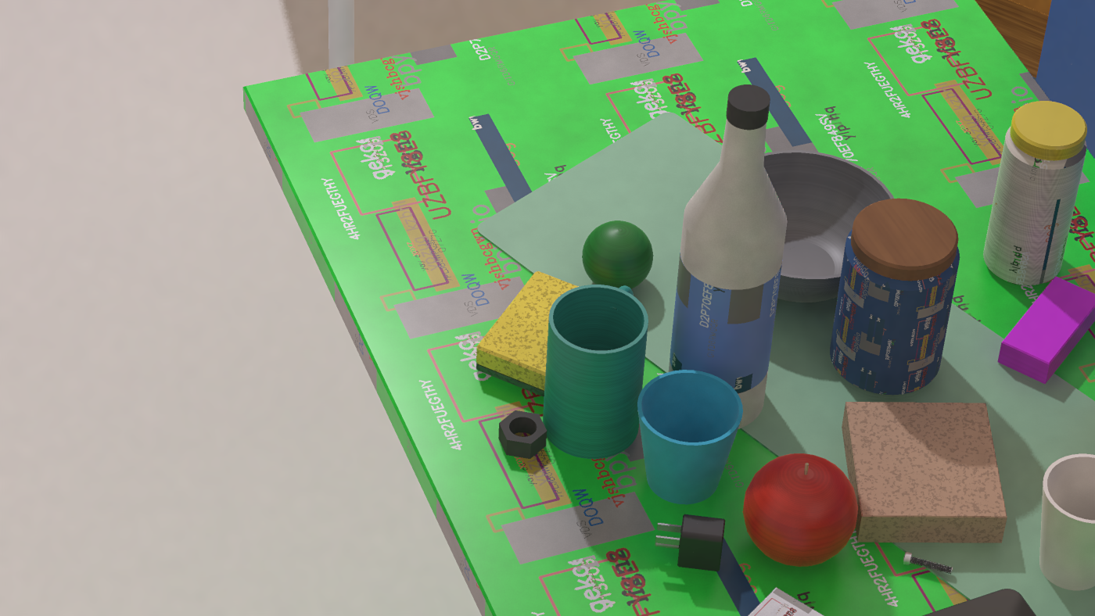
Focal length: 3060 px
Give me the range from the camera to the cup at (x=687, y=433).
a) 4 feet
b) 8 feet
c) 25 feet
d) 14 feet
b
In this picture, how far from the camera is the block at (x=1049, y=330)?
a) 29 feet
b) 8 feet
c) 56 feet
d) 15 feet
b
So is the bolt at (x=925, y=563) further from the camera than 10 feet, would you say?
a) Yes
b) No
b
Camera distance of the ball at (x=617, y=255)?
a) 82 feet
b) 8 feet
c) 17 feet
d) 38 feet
b
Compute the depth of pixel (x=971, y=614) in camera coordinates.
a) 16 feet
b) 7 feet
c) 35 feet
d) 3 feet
b
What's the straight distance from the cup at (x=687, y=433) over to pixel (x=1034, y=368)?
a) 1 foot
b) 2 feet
a
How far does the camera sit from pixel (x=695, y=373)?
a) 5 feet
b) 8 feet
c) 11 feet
b
